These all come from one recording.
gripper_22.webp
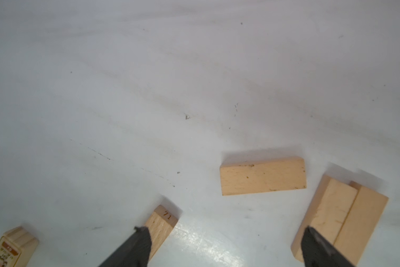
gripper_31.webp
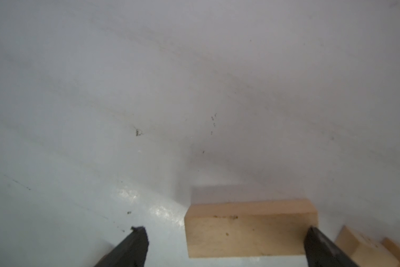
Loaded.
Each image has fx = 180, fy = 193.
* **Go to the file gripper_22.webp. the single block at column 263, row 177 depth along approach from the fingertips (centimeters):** 6.3
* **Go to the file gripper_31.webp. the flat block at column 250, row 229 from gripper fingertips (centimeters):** 1.7
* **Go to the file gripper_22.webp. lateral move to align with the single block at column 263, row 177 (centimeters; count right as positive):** 3.5
